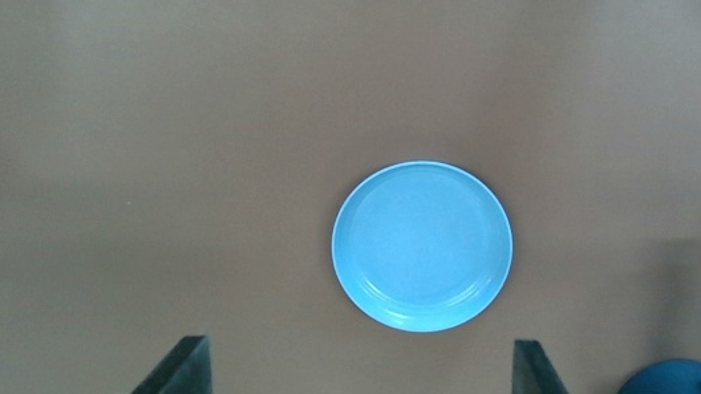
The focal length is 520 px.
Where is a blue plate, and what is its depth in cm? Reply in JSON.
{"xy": [421, 236], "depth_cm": 58.2}
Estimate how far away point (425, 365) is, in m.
0.616
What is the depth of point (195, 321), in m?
0.619
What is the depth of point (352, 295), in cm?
58.2
